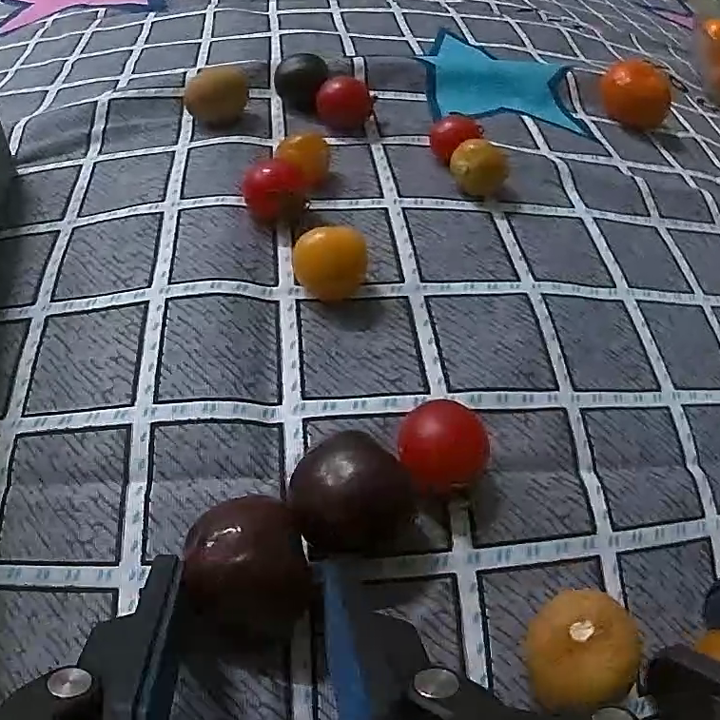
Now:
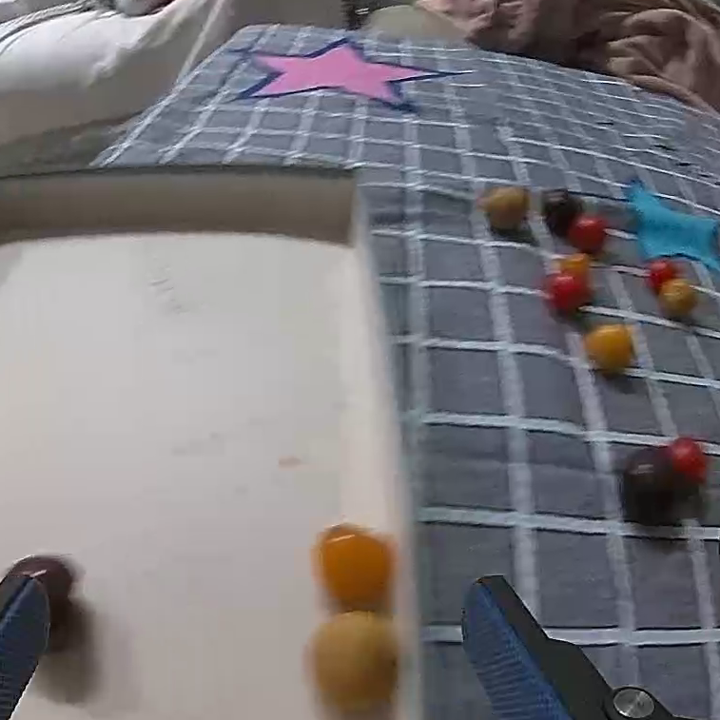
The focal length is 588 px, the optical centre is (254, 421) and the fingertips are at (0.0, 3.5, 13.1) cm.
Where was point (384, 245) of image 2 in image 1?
[52, 183]
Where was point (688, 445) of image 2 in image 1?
[444, 414]
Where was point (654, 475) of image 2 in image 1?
[359, 479]
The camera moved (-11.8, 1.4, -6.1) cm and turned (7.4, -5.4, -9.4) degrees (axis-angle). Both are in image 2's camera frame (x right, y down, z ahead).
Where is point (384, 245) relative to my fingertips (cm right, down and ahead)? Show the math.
Match in image 1: (52, 183)
Lens distortion: too large to triangulate
Depth ~ 29.2 cm
Right of the camera ~ 6.8 cm
Down from the camera ~ -9.2 cm
From the fingertips = (right, down, depth) - fingertips = (6.8, -9.2, 29.2) - (0.0, 3.5, 13.1) = (6.8, -12.7, 16.1) cm
Is that point where the fingertips would close? no
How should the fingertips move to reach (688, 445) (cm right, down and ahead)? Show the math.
Match in image 1: (444, 414)
Lens distortion: too large to triangulate
Depth ~ 18.4 cm
Right of the camera ~ 16.9 cm
Down from the camera ~ 0.9 cm
From the fingertips = (right, down, depth) - fingertips = (16.9, 0.9, 18.4) - (0.0, 3.5, 13.1) = (16.9, -2.6, 5.3) cm
Is that point where the fingertips would close? no
